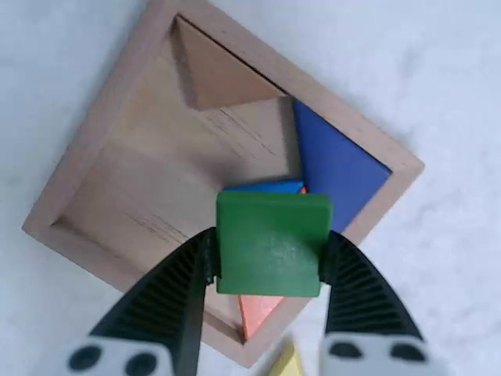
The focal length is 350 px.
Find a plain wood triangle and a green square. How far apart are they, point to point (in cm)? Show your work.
Plain wood triangle: at (223, 80), depth ≈ 13.4 cm
Green square: at (272, 234), depth ≈ 11.9 cm
Difference across the image ≈ 5.9 cm
Depth difference = 13.4 - 11.9 = 1.5 cm
Total distance = sqrt(difference across the image^2 + depth difference^2) = sqrt(5.9^2 + 1.5^2) = 6.1 cm
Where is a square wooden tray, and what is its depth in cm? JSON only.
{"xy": [133, 187], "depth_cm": 15.0}
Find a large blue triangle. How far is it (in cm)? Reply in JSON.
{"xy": [340, 170], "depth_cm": 14.0}
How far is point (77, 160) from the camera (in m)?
0.143
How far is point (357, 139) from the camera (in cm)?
13.8
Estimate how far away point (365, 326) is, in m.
0.083
